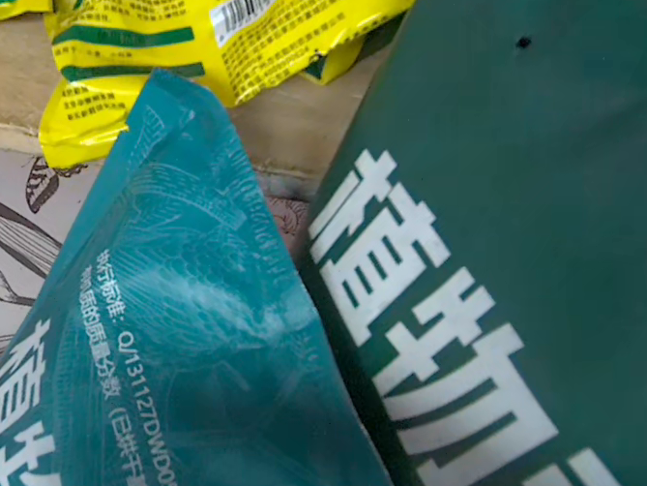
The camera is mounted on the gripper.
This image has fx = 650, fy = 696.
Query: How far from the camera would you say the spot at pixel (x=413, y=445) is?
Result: 0.150 meters
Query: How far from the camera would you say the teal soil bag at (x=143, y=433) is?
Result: 0.153 meters
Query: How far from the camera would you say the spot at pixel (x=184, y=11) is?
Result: 0.201 meters
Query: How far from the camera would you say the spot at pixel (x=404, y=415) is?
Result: 0.152 meters
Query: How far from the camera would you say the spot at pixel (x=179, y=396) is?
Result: 0.157 meters
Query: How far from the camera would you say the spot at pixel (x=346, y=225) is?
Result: 0.171 meters
